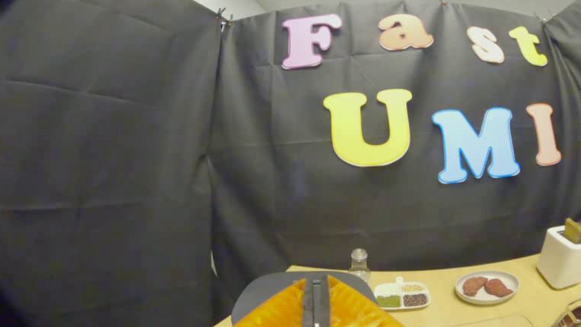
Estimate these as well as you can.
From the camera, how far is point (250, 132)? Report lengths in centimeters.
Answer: It's about 104.7 centimeters away.
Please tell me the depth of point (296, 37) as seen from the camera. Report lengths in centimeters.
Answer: The depth is 105.0 centimeters.
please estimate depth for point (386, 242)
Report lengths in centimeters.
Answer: I'd say 83.7 centimeters.
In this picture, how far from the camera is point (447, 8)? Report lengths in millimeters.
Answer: 820 millimeters.
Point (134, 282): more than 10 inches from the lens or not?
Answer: Yes
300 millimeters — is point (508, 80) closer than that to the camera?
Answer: No
